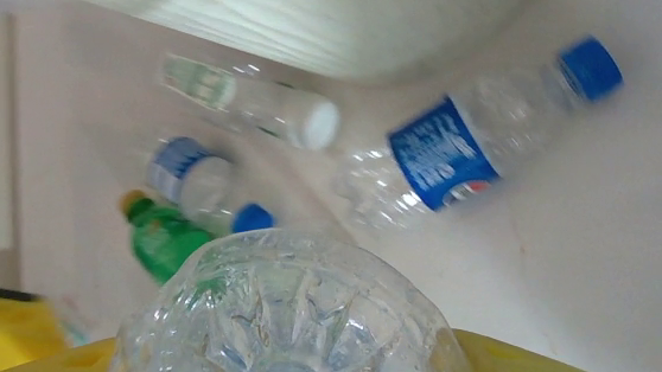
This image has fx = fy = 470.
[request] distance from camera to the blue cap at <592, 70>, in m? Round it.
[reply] The depth is 0.23 m.
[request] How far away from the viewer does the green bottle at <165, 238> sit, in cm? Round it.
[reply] It's 39 cm away.
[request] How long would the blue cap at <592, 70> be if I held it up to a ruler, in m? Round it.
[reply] Looks like 0.03 m.
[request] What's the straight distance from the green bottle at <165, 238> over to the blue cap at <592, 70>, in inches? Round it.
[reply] About 12 in apart.
